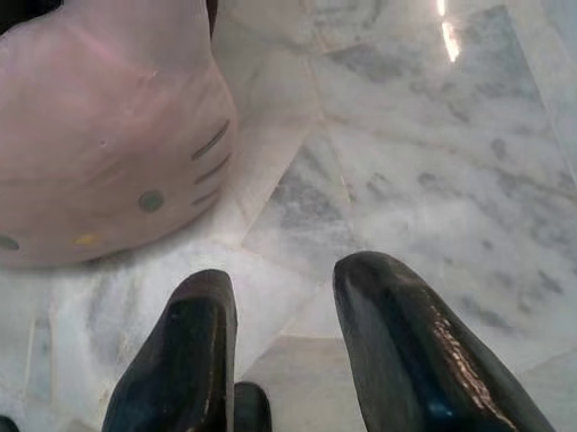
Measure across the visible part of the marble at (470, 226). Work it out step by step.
True size ≈ 51.0 cm
Edge pixels: (401, 38), (524, 369)
Size in pixels = √((524 − 401)² + (369 − 38)²) = 353 px
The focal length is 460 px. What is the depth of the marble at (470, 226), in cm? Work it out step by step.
Depth = focal length × true size ÷ size in pixels = 460 × 51.0 ÷ 353 = 66.5 cm
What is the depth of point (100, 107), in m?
0.45
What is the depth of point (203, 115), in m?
0.51
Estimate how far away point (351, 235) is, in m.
0.66
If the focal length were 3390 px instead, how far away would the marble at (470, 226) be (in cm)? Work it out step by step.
Depth = focal length × true size ÷ size in pixels = 3390 × 51.0 ÷ 353 = 489.8 cm
